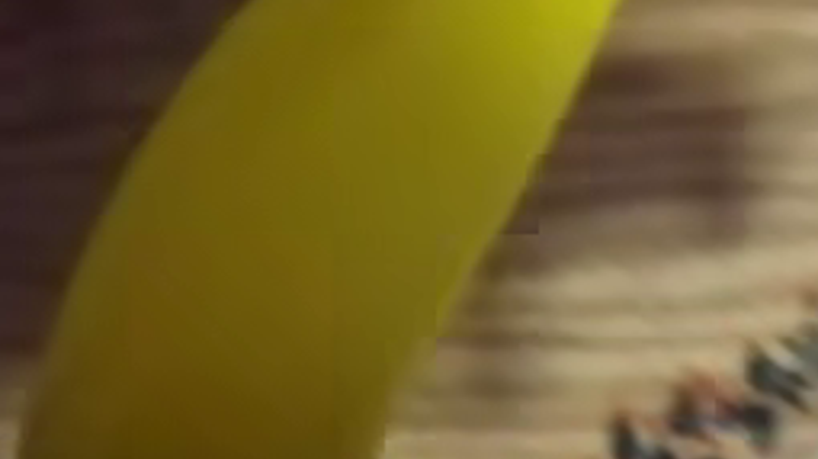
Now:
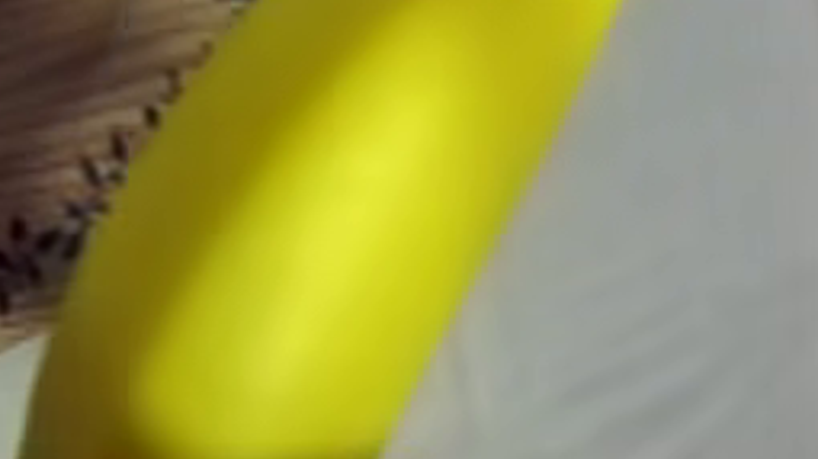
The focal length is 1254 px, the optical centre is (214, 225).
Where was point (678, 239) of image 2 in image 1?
out of view
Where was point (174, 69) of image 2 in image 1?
out of view
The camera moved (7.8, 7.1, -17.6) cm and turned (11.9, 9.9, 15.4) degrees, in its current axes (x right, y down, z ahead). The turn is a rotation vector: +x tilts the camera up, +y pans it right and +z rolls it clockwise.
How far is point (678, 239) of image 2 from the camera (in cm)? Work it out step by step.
Same point in image 1: out of view, so can't triangulate
Depth ≈ 45.5 cm
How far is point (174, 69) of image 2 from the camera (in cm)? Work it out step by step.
Same point in image 1: out of view, so can't triangulate
Depth ≈ 35.9 cm
